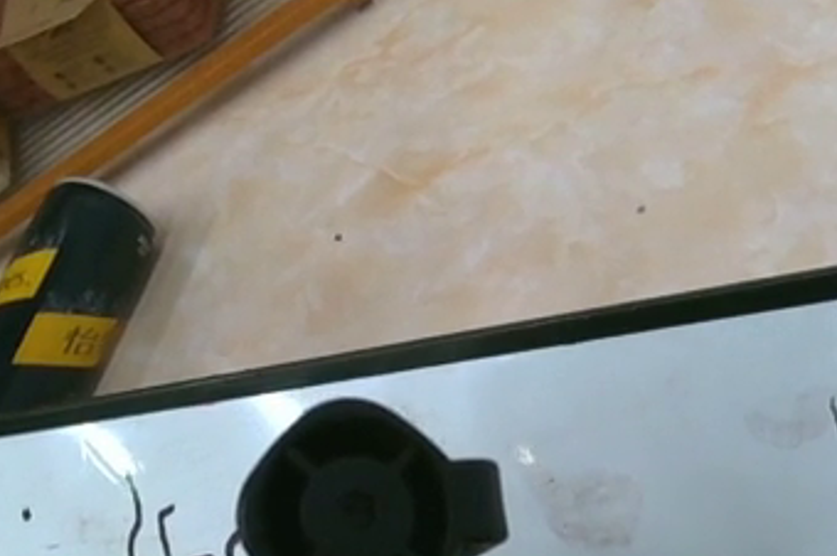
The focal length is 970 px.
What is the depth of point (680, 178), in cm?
38.1
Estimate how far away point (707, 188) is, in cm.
37.4
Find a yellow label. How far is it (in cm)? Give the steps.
Pixel: (62, 340)
Edges: (24, 338), (115, 342)
Span in pixels = √((115 − 24)² + (342 − 338)²) = 91 px
Real span ≈ 4.5 cm
Distance from the camera = focal length × real span ÷ span in pixels = 970 × 4.5 ÷ 91 = 48.0 cm
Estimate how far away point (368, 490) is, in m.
0.081
